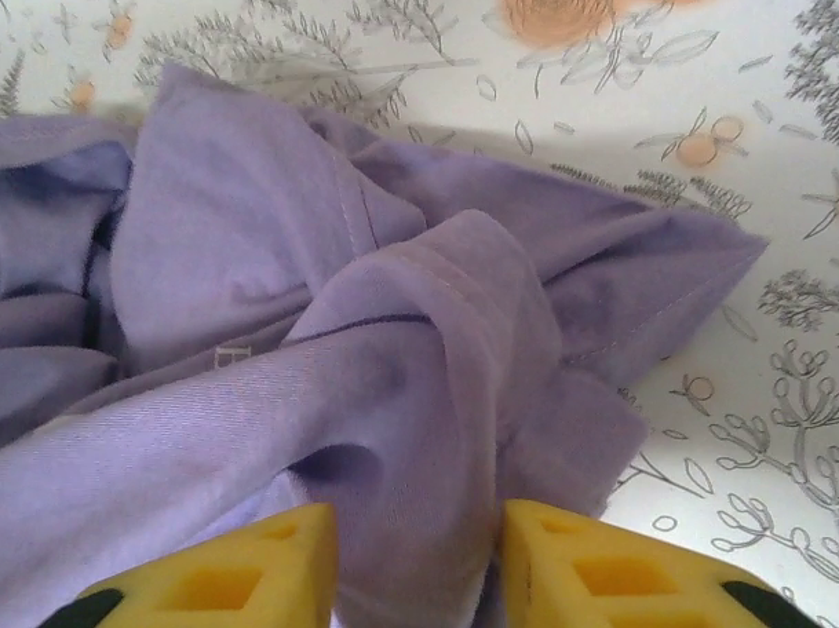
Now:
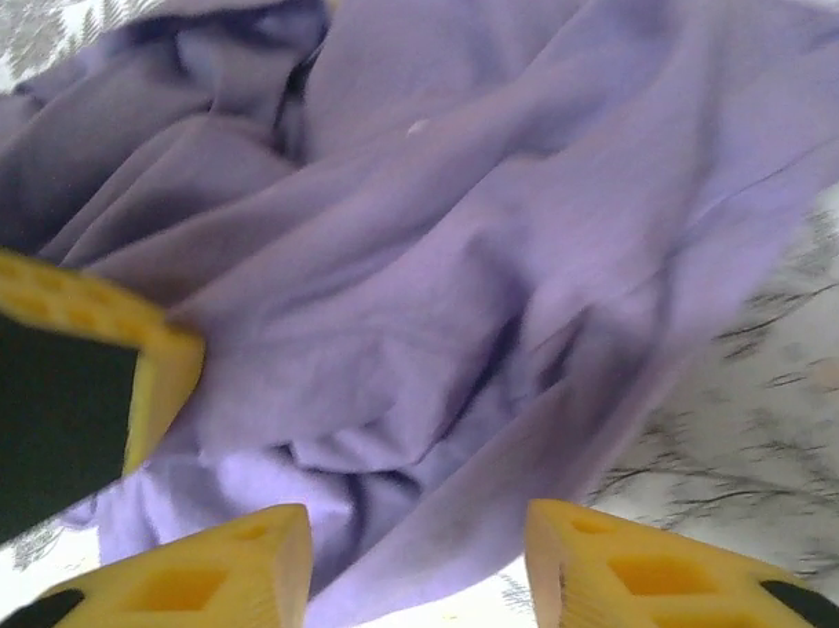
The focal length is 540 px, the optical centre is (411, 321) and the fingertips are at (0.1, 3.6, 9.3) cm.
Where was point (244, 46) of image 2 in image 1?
[32, 205]
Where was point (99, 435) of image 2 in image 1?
out of view
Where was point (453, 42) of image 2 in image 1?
[257, 236]
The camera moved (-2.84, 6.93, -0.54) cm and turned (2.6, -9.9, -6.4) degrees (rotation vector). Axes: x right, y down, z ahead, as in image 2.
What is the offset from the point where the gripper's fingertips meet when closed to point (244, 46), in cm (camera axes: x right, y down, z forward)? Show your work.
In image 1: (32, 205)
Lens distortion: small
Without the rotation = (32, 205) rotated by (-2.6, 9.9, 6.4) degrees = (172, 208)
Shift in y = 208 - 46 = 162 px
Pixels from centre = 208 - 321 = -113 px
Depth = (focal length * move down - pixels from centre * move ahead) / shift = (540 * 6.93 - (-113) * (-0.54)) / 162 = (3742.2 - 61.02) / 162 = 3681.18 / 162 = 22.7 cm
Right of the camera ≈ -7.1 cm
Down from the camera ≈ -11.7 cm
From the fingertips = (right, down, depth) - fingertips = (-7.1, -11.7, 22.7) - (0.1, 3.6, 9.3) = (-7.2, -15.3, 13.4) cm
Between the fingers? no
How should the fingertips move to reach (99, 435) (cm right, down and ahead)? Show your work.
In image 1: out of view, so can't triangulate
Depth by eye ≈ 12.1 cm
Right of the camera = (x - centre x) * depth / focal length = (99 - 411) * 12.1 / 540 = -7.0 cm
Down from the camera = (y - centre y) * depth / focal length = (435 - 321) * 12.1 / 540 = 2.6 cm
From the fingertips = (right, down, depth) - fingertips = (-7.0, 2.6, 12.1) - (0.1, 3.6, 9.3) = (-7.1, -1.0, 2.8) cm
Between the fingers? no
